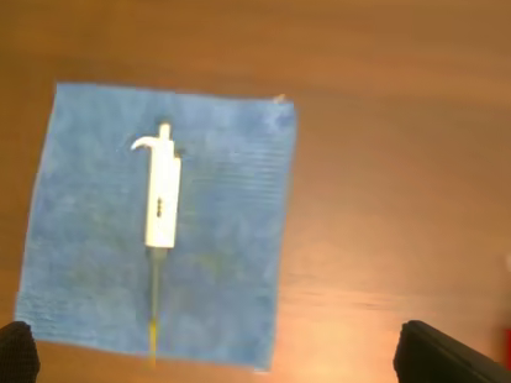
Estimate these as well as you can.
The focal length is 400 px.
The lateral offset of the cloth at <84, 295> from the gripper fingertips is 15 cm left.
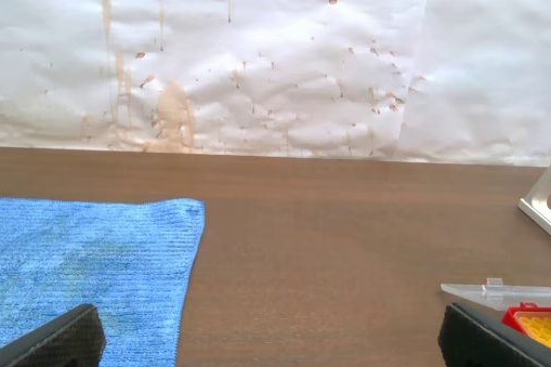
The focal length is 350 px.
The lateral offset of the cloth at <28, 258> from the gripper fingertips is 25 cm left.
